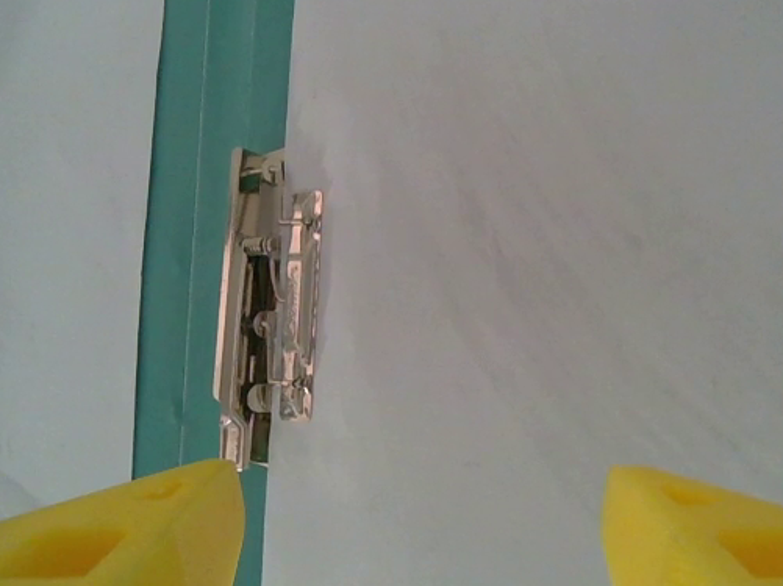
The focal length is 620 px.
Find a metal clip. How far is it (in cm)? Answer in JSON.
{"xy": [268, 318], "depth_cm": 19.3}
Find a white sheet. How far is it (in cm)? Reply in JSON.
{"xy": [41, 33], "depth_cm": 25.1}
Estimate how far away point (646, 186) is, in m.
0.161
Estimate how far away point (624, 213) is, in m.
0.162
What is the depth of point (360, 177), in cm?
19.0
